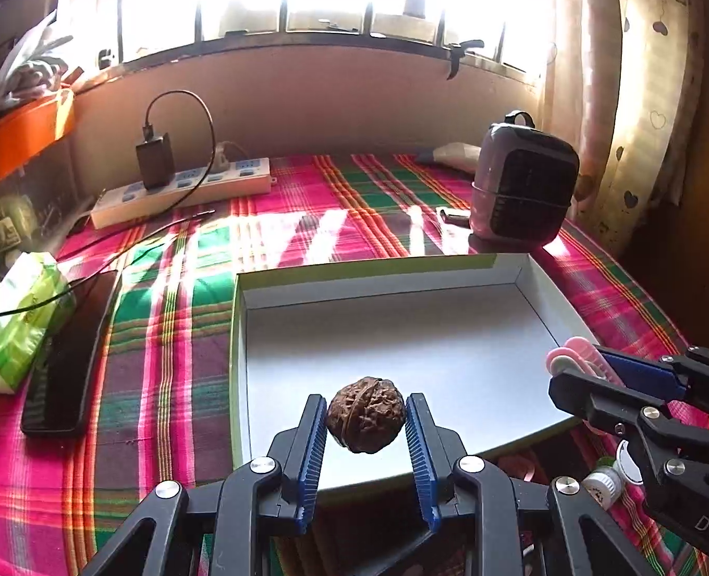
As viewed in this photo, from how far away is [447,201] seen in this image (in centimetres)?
40.8

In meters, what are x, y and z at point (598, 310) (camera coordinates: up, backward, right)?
(-0.017, -0.267, 0.256)

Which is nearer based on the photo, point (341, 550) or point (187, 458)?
point (341, 550)

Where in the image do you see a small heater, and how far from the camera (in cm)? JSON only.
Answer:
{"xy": [522, 186], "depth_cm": 28.0}

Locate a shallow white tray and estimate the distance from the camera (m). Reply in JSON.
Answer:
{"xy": [402, 332], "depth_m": 0.225}

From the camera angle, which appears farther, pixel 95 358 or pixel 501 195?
pixel 501 195

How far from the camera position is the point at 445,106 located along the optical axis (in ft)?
1.753

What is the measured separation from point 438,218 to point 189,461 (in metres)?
0.346

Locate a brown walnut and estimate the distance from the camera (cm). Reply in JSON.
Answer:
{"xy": [366, 422], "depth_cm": 10.2}

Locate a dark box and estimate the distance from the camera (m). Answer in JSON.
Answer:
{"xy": [397, 556], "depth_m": 0.097}

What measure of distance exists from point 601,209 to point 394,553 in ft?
3.351

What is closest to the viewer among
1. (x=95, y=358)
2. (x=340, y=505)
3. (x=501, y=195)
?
(x=340, y=505)

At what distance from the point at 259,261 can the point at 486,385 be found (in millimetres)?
210

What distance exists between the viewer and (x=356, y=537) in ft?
0.404

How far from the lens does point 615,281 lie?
0.320 metres

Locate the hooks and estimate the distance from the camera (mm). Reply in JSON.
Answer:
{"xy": [574, 358], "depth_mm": 112}

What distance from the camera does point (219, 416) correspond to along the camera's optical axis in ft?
0.550

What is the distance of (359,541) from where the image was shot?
0.121 metres

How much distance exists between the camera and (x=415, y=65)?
47.3 cm

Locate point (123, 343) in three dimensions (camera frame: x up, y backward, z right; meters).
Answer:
(-0.038, -0.200, -0.179)

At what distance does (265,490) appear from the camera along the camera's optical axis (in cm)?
6.8

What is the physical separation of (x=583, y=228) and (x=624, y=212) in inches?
17.48
